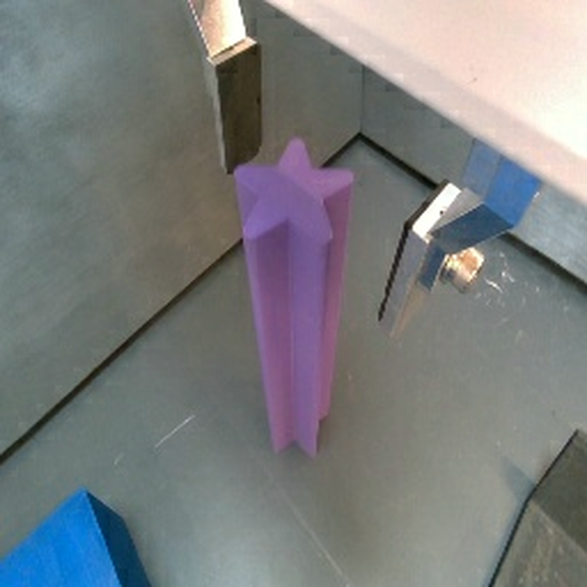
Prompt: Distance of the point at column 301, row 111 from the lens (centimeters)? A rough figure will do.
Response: around 34 centimeters

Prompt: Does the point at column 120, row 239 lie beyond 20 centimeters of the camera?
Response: yes

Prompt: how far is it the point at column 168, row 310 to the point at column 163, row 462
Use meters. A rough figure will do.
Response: around 0.09 meters

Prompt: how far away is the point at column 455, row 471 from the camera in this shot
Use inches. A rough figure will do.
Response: around 9 inches

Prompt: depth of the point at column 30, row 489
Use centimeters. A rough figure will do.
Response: around 23 centimeters

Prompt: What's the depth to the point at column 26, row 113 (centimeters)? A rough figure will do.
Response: around 24 centimeters

